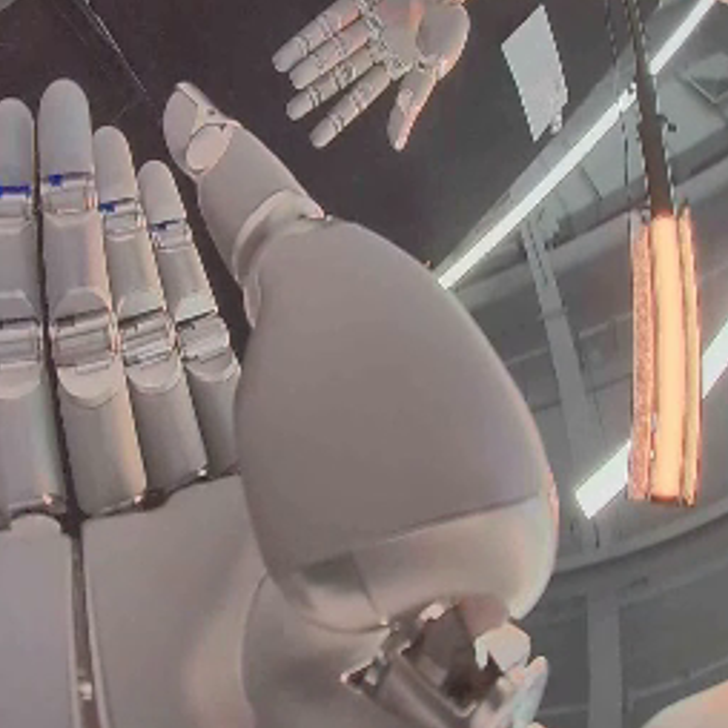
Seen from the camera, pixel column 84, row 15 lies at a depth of 59.0 centimetres.
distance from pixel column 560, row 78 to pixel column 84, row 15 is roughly 146.7 centimetres
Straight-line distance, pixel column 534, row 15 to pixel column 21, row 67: 142.7 centimetres.
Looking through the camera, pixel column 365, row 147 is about 102.3 centimetres away.
